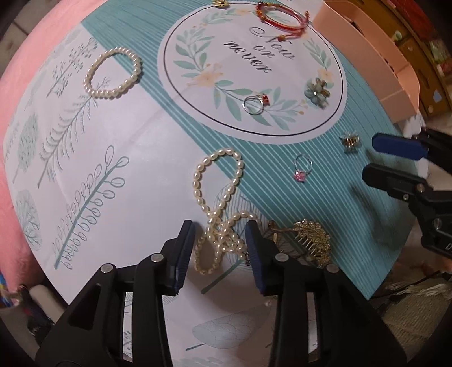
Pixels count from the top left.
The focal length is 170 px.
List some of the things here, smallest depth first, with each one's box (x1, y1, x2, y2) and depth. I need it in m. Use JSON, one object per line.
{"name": "flower hair claw clip", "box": [304, 78, 331, 108], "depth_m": 0.124}
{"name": "gold hair comb", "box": [269, 219, 331, 268], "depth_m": 0.127}
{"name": "pearl necklace", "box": [192, 148, 257, 275], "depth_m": 0.128}
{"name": "pink gem ring", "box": [293, 154, 312, 182], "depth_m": 0.129}

